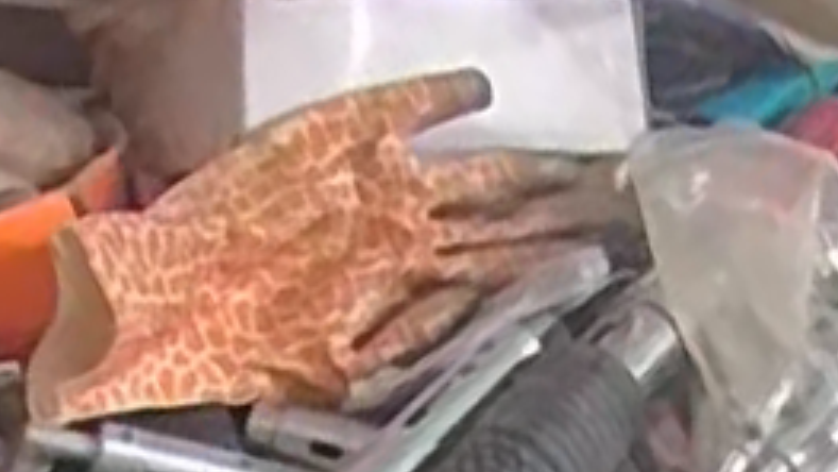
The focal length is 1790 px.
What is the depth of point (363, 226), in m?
0.563
